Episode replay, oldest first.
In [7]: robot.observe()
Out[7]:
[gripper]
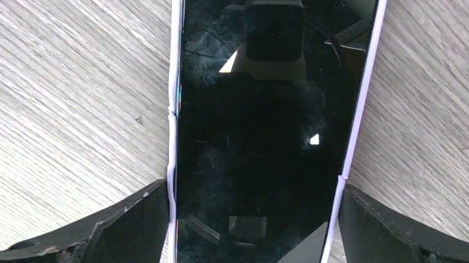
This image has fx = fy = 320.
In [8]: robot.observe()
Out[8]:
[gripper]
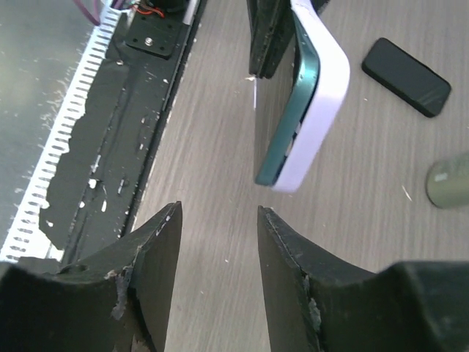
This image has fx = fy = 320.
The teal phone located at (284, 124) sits 5.0 centimeters from the gripper's fingertips.
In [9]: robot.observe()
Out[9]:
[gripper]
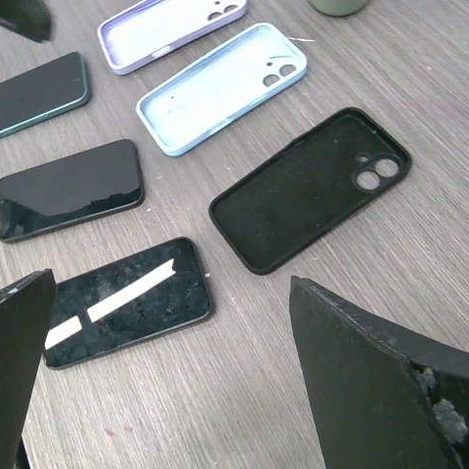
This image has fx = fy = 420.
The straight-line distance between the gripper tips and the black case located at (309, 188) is 22.3 centimeters.
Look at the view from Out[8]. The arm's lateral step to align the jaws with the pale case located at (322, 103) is 4.1 centimeters right.
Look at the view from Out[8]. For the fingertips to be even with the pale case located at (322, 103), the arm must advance 1.8 centimeters.
